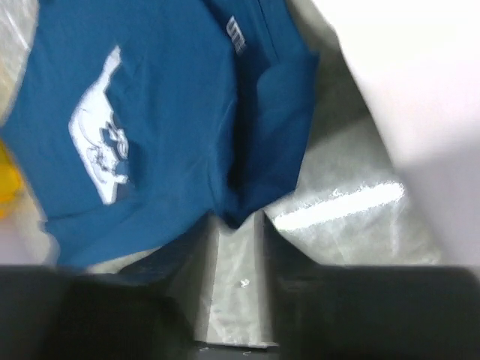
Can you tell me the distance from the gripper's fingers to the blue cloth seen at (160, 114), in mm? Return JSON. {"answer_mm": 177}
